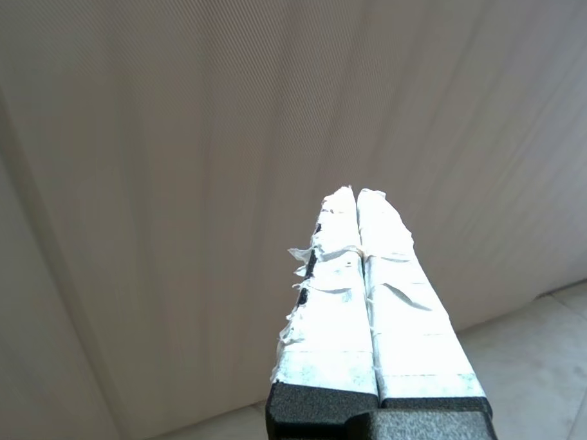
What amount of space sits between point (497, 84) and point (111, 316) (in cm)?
38.7

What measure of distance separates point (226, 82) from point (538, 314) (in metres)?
1.026

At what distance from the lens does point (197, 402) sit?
624mm

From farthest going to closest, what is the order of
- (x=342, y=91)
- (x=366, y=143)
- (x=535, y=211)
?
(x=535, y=211) > (x=366, y=143) > (x=342, y=91)

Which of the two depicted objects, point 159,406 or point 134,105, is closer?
point 134,105

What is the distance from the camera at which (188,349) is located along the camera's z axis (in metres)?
0.487

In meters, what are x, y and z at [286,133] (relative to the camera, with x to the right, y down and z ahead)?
(-0.005, -0.060, 0.293)

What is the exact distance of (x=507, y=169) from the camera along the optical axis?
0.439 m

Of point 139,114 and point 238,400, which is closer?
point 139,114

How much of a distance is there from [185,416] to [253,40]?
59.2 centimetres

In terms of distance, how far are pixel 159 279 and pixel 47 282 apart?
0.273 ft

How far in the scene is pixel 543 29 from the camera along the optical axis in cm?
30.3

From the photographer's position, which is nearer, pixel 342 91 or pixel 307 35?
pixel 307 35

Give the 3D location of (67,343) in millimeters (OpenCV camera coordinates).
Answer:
(-206, 113, 390)

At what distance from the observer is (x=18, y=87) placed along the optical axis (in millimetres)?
212

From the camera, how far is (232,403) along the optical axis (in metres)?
0.682

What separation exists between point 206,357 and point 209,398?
14.8 cm

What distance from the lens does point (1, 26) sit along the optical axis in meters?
0.191

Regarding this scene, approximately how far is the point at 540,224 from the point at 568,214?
5.2 centimetres

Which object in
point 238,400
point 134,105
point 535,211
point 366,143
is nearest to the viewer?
point 134,105

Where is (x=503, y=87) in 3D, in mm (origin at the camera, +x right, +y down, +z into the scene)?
(174, -110, 335)

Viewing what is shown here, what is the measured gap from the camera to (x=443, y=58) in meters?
0.290

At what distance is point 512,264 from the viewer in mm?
678
